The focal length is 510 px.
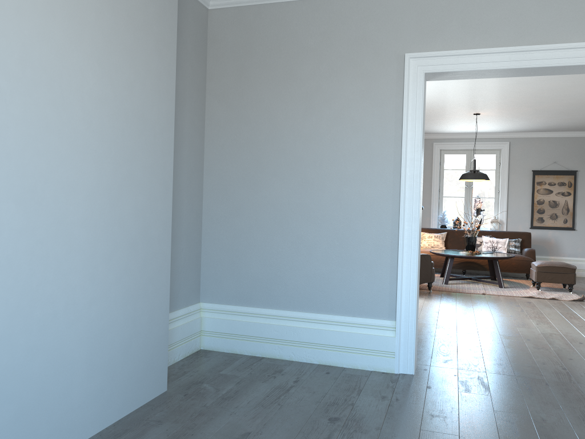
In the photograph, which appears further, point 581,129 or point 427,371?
point 581,129

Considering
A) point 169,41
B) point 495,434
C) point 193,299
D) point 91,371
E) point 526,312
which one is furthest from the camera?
point 526,312

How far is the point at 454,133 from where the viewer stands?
1020 cm

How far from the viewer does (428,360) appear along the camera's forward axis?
3819 mm

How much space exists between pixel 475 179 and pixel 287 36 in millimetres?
5608

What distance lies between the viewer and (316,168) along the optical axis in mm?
3704

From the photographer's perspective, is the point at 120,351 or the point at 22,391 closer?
the point at 22,391

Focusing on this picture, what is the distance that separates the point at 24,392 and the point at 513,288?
7.14 m

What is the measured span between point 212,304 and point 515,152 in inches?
316

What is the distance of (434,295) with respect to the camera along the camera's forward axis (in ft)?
22.5

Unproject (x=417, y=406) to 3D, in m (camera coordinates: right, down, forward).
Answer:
(0.72, 1.09, 2.92)

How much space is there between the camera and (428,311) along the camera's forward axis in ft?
18.9

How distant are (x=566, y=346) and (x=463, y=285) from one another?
3.45m

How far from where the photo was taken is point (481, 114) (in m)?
8.21

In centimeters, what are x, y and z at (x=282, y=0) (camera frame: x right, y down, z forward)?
(-7, -160, 377)

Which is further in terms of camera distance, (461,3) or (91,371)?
(461,3)

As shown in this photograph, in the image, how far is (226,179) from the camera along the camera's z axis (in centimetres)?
392

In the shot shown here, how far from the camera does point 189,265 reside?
3.82 metres

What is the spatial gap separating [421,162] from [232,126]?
1.45 metres

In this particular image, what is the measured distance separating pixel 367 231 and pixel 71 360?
209 cm

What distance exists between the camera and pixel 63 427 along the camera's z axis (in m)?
2.23

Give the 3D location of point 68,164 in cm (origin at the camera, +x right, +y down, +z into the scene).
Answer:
(-98, -23, 221)

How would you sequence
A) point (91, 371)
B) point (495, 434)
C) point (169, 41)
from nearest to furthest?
point (91, 371)
point (495, 434)
point (169, 41)
